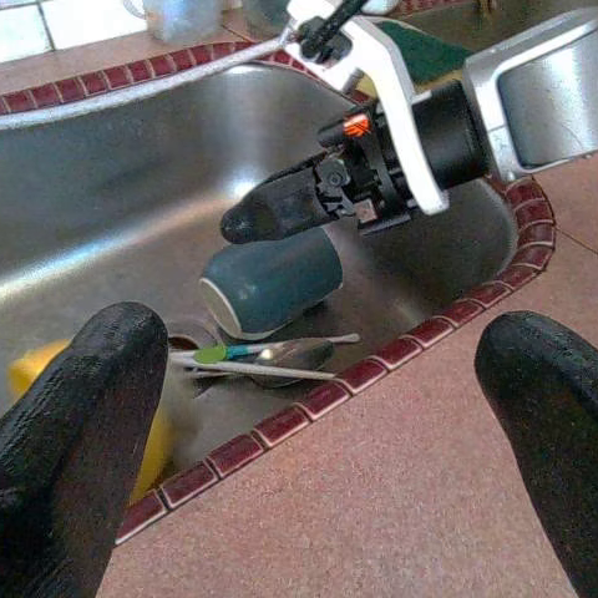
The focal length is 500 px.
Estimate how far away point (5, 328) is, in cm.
41.2
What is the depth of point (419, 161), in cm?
21.7
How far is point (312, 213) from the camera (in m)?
0.248
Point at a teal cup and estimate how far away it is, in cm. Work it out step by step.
Location: (272, 282)
Endpoints: (211, 312), (331, 243)
Size in pixels = √((331 - 211)² + (312 - 243)²) = 138 px
Real size ≈ 10.6 cm
Depth = focal length × real size / size in pixels = 500 × 10.6 / 138 = 38.4 cm
